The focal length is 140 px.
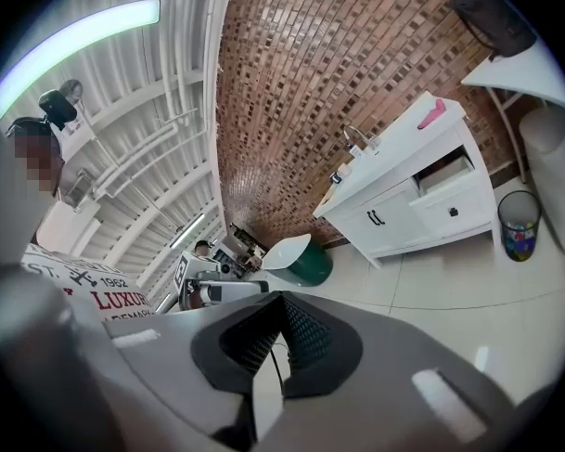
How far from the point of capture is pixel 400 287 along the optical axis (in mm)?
795

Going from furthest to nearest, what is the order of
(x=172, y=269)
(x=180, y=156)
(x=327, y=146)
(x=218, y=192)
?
(x=172, y=269)
(x=218, y=192)
(x=180, y=156)
(x=327, y=146)

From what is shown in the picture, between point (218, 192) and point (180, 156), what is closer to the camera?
point (180, 156)

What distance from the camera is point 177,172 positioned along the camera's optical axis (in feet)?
7.569

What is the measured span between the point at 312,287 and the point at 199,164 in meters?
3.276

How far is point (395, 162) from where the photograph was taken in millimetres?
473

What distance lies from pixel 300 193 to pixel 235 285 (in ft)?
5.641

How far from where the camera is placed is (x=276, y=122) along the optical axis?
1190 millimetres

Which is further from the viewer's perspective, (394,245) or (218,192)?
(218,192)

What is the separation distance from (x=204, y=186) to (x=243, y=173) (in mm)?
2020

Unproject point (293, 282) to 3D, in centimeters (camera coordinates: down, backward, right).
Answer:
(93.7, -222.0, 18.2)

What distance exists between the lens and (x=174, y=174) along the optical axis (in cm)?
229.6

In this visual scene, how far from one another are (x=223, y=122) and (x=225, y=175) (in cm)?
121.1

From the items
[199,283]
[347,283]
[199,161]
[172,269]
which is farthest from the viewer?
[172,269]

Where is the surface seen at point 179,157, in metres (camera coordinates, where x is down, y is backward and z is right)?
(-1.259, -2.090, -1.902)

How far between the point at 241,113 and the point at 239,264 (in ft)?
15.946

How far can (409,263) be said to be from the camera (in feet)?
2.760

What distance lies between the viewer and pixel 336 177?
3.742 feet

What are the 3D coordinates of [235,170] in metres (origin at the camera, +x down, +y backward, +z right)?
(-0.976, -2.297, -0.832)

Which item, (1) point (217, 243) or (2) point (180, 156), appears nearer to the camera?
(2) point (180, 156)

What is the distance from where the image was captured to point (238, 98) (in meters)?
1.160

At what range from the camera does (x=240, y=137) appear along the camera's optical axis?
63.83 inches

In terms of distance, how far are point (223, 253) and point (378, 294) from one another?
16.987ft
